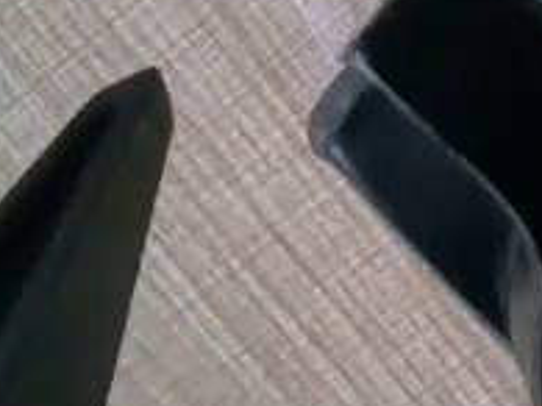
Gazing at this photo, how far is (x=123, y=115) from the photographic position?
115 mm

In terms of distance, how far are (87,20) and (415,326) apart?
0.090 metres

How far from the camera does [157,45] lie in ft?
0.606

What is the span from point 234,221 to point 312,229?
0.63 inches

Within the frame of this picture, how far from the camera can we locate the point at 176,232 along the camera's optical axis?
19.5cm

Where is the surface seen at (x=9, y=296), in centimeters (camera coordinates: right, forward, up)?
(-2.4, 9.1, -0.8)

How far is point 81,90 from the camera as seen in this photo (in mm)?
190

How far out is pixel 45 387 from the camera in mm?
91

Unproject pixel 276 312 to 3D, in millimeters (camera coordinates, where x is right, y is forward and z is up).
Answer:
(2, 196, -23)

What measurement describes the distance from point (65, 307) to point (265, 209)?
0.319 ft

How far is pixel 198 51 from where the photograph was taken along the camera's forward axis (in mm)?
184

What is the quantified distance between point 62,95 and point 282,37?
1.80 inches

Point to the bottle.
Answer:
(501, 65)

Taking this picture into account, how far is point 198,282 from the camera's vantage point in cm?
19.7

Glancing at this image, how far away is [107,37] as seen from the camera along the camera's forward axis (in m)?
0.186
